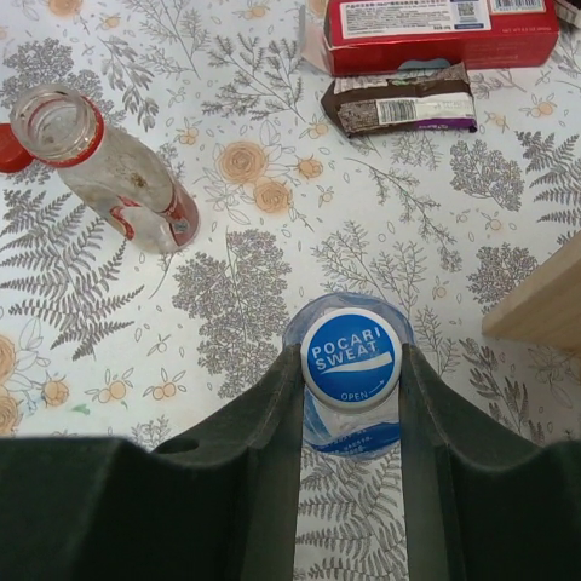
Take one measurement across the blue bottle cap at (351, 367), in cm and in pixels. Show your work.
Actual size ~ 3.0 cm
Endpoints: (351, 308), (351, 412)
Size in the image = 412 - 308 = 104 px
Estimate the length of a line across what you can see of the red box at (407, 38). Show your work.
Actual size ~ 18.8 cm
Endpoints: (326, 38), (557, 38)
Size in the image = 557 - 326 = 231 px
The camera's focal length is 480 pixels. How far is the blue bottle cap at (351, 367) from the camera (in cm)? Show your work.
Depth = focal length * actual size / size in the image = 480 * 3.0 / 104 = 13.8 cm
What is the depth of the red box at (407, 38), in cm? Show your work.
Depth = focal length * actual size / size in the image = 480 * 18.8 / 231 = 39.1 cm
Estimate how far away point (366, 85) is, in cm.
38.6
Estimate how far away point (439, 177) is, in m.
0.387
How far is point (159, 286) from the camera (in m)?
0.357
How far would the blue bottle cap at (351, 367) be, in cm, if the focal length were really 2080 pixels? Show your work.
Depth = focal length * actual size / size in the image = 2080 * 3.0 / 104 = 60.0 cm
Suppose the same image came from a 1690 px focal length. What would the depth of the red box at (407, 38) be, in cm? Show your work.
Depth = focal length * actual size / size in the image = 1690 * 18.8 / 231 = 137.5 cm
